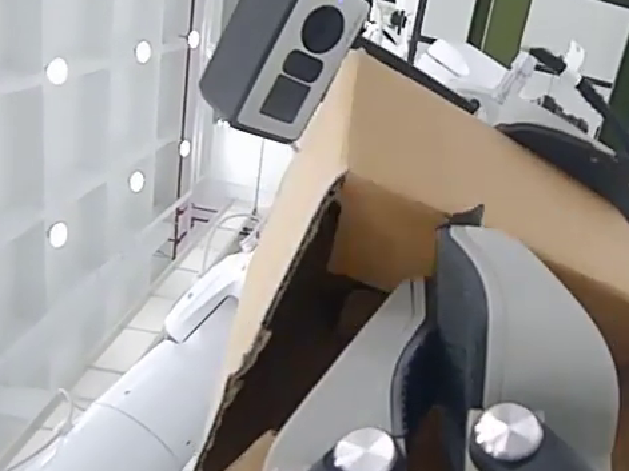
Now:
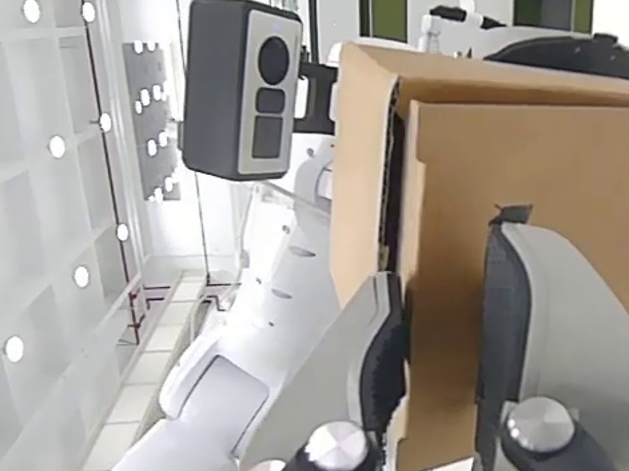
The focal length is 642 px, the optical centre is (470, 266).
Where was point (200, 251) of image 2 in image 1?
[253, 184]
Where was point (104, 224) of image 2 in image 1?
[169, 137]
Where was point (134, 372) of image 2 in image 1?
[163, 285]
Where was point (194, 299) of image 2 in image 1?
[235, 229]
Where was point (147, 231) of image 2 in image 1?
[208, 153]
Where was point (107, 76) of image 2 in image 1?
out of view
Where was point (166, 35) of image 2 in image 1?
out of view
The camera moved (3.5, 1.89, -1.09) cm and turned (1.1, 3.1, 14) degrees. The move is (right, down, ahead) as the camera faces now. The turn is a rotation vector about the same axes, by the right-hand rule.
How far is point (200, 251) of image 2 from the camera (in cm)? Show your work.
In image 1: (253, 184)
Lens distortion: small
Corrected for the turn = (253, 184) rotated by (-1.1, -3.1, -14) degrees = (202, 255)
Disparity in y = 255 − 251 = 4 px, too small to triangulate
Estimated depth ≈ 601.8 cm
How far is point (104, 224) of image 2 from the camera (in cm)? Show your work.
In image 1: (169, 137)
Lens distortion: small
Corrected for the turn = (169, 137) rotated by (-1.1, -3.1, -14) degrees = (105, 229)
Disparity in y = 229 − 224 = 5 px, too small to triangulate
Estimated depth ≈ 588.3 cm
